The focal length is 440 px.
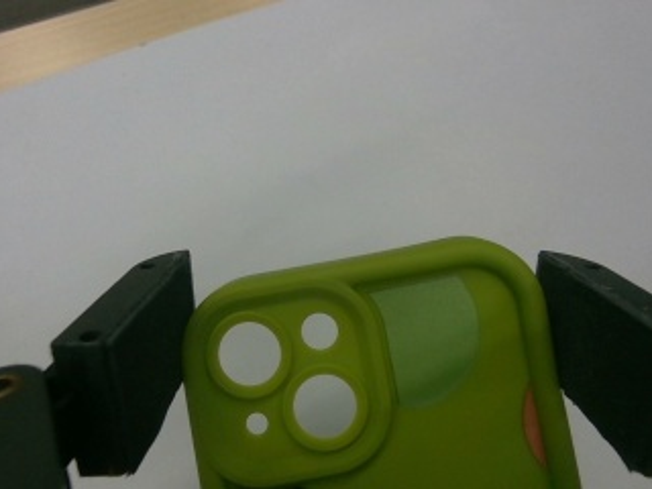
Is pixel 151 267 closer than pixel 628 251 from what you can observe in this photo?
Yes

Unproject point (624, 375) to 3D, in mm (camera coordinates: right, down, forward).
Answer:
(47, 21, 69)

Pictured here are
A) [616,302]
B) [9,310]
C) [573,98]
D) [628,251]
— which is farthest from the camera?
[573,98]

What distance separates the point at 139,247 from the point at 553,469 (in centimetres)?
17.2

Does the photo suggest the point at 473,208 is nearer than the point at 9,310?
No

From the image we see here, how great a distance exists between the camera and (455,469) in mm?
83

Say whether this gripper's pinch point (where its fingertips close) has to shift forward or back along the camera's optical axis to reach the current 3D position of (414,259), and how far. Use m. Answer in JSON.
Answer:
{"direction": "back", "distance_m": 0.027}

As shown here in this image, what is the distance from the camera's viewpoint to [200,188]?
8.37 inches

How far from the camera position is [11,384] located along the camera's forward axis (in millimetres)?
61

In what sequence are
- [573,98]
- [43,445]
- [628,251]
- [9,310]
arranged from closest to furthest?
[43,445]
[9,310]
[628,251]
[573,98]

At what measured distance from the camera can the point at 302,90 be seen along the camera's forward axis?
25.3 centimetres

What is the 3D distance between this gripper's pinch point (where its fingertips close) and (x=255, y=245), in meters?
0.092

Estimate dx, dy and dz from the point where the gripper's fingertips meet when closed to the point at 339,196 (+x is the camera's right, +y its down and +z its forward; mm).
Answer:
(-3, -31, 99)

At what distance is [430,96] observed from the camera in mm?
254

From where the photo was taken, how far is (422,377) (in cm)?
8.5

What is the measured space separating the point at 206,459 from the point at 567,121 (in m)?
0.251

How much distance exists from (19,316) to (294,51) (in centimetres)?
20.6

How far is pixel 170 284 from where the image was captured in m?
0.081

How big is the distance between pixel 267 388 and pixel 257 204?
5.27 inches

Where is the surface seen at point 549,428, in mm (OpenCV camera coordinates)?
(42, 35, 82)

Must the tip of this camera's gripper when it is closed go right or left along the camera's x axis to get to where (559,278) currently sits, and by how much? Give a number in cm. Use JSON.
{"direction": "right", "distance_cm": 3.5}

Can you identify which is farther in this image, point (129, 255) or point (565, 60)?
point (565, 60)

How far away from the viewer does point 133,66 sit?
262mm

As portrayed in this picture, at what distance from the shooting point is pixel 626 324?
0.068 m

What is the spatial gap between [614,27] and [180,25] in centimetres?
30.1

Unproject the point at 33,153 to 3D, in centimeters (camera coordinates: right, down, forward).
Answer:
(-14.8, -4.6, 22.2)

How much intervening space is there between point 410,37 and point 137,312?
27.2 centimetres
